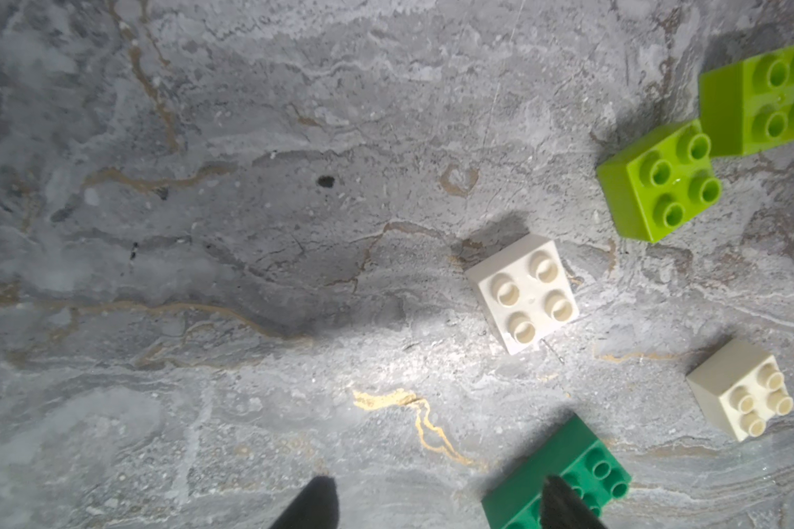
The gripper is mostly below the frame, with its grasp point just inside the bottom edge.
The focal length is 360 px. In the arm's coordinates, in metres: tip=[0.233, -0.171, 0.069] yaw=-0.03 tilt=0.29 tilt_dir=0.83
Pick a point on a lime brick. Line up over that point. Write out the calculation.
Lime brick: pixel (659, 181)
Spot straight below the gripper: (412, 387)
Gap right in the image ~ 0.089 m
Gap up in the image ~ 0.081 m
Image right, in the arm's axes = (cos(yaw), sin(yaw)) = (cos(-0.03), sin(-0.03)) = (1.000, -0.030)
Image up, in the arm's axes = (-sin(yaw), cos(yaw)) = (0.030, 1.000)
Move = gap right * image right + gap up * image up = 0.089 * (1.000, -0.030) + 0.081 * (0.030, 1.000) = (0.091, 0.078) m
Target = tip + move = (0.233, -0.171) + (0.091, 0.078) = (0.324, -0.093) m
Length of the move = sqrt(0.091**2 + 0.078**2) = 0.120 m
Lined up before moving (within 0.02 m)? 0.120 >= 0.02, so no
